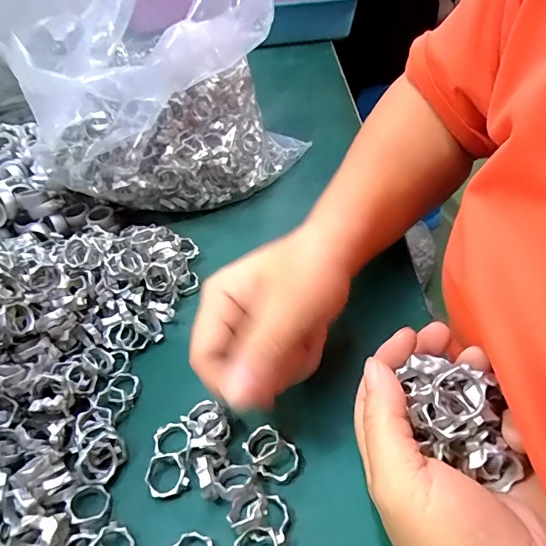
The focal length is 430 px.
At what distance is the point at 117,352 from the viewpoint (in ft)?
0.962

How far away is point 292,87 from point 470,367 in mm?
509

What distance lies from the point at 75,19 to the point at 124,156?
0.118 metres

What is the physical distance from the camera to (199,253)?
35.7 centimetres

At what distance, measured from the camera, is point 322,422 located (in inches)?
9.88

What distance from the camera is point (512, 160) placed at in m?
0.190

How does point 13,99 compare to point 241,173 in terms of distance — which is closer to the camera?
point 241,173

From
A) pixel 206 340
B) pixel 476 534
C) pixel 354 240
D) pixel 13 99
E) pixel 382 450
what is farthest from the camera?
pixel 13 99

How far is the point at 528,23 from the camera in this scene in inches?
7.71

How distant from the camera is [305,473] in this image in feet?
0.745

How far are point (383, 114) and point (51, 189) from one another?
0.968ft

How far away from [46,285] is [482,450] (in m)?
0.273

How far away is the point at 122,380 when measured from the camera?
0.280 meters

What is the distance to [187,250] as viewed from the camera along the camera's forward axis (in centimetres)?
36.5

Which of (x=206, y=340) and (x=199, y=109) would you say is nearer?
(x=206, y=340)

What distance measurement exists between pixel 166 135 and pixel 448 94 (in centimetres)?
22.2

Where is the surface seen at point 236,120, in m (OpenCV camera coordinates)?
(-0.033, -0.137, 0.386)

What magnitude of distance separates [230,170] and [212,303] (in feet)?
0.638

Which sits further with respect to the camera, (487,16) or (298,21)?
(298,21)

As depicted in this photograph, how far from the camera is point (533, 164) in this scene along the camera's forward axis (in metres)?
0.182

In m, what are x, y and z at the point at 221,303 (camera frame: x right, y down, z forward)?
(-0.026, 0.015, 0.216)

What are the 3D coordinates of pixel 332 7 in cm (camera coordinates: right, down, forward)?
(8.8, -39.9, 64.8)

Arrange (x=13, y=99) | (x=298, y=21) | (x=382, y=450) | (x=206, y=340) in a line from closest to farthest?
(x=382, y=450) < (x=206, y=340) < (x=13, y=99) < (x=298, y=21)
